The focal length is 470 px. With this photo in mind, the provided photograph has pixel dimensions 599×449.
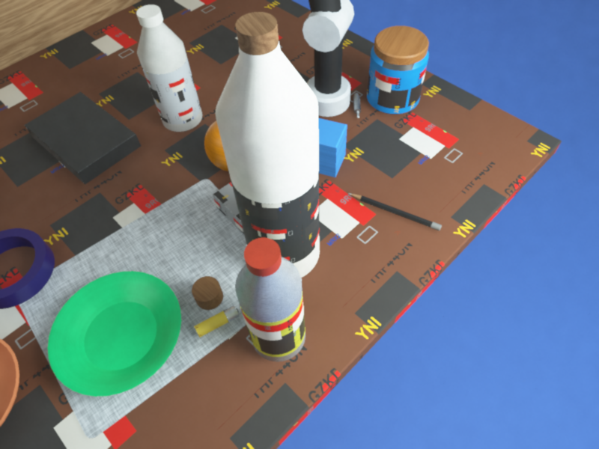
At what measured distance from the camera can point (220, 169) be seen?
68.0 centimetres

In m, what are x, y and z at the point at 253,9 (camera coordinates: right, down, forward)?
(-0.089, -0.414, 0.912)

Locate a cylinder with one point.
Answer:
[207, 292]

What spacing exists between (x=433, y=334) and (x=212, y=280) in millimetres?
915

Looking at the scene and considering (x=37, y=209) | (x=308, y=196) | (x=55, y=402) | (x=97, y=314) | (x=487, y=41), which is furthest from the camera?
(x=487, y=41)

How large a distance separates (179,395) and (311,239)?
21.6cm

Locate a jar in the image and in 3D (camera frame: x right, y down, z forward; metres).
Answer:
[397,69], at (0.136, -0.216, 0.659)

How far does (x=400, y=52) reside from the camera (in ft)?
2.134

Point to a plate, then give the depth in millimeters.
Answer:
[114,333], 538 millimeters

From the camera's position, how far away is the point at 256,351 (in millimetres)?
524

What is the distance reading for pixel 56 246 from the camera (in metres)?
0.615

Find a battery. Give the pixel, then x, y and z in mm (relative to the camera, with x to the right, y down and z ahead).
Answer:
(216,321), at (-93, 108, 531)

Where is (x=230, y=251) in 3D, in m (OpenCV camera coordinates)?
(-0.087, 0.034, 0.599)

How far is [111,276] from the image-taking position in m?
0.562

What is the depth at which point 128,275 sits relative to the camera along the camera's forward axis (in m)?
0.562

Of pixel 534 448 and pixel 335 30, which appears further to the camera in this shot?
pixel 534 448

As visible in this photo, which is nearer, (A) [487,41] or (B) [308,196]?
(B) [308,196]

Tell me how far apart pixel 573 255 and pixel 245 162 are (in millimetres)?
1347

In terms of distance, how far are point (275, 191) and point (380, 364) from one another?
0.950 meters

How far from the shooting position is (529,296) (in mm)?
1352

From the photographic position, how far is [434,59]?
1981 millimetres
